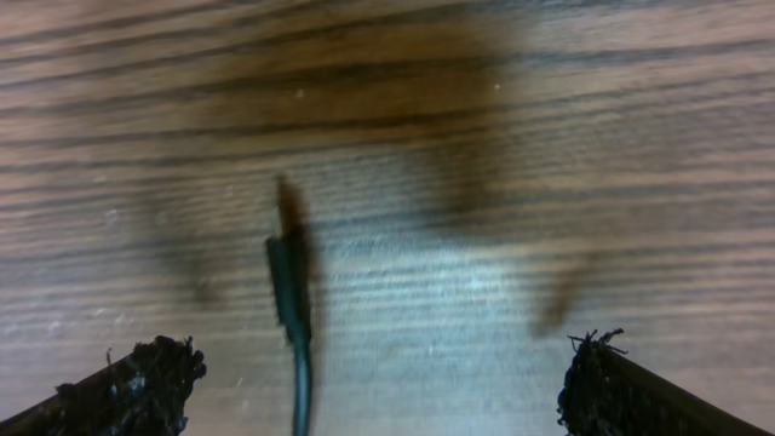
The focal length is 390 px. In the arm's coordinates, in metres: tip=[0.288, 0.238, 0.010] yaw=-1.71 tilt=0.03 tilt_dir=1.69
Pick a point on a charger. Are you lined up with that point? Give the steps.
Charger: at (288, 285)
Going straight down, the gripper lands at: (385, 314)
Offset right in the image ~ -0.025 m
Offset up in the image ~ 0.013 m
Image right, in the arm's axes = (cos(yaw), sin(yaw)) = (cos(-1.71), sin(-1.71)) = (-0.139, -0.990)
Image up, in the arm's axes = (-sin(yaw), cos(yaw)) = (0.990, -0.139)
Move = offset right * image right + offset up * image up = -0.025 * (-0.139, -0.990) + 0.013 * (0.990, -0.139) = (0.016, 0.023) m
Goal = tip + move = (0.288, 0.238) + (0.016, 0.023) = (0.304, 0.261) m
Distance to move = sqrt(0.016**2 + 0.023**2) = 0.028 m
Lined up (within 0.02 m)? 0.028 >= 0.02, so no
